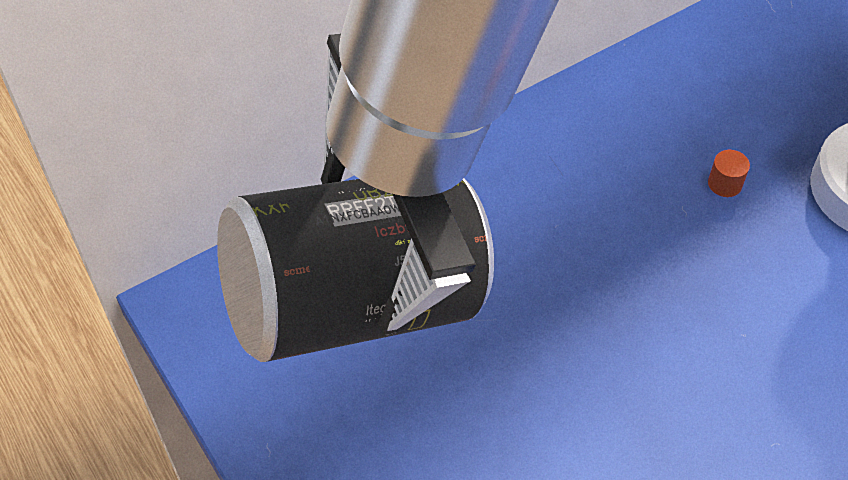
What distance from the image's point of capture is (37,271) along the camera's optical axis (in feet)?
5.379

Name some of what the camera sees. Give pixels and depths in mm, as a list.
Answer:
- cylinder (728, 173): 914 mm

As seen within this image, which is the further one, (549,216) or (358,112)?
(549,216)

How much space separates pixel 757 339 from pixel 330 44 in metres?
0.485

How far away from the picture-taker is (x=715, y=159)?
36.29 inches

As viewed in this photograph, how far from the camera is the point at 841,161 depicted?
909mm

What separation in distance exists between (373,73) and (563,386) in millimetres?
476

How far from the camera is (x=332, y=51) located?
49.8 cm

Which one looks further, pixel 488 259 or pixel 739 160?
pixel 739 160

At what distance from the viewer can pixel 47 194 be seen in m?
1.716

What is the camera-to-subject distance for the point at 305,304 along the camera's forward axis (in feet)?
1.617

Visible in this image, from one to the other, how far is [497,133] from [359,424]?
0.284 metres

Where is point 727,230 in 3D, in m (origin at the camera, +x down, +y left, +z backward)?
(-0.007, -0.237, -0.915)

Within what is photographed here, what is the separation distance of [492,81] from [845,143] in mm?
602

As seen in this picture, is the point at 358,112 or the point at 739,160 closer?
the point at 358,112

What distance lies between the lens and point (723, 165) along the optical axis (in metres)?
0.918

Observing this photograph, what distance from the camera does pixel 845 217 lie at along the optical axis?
2.957 feet

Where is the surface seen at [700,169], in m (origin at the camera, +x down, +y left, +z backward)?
(-0.057, -0.224, -0.949)
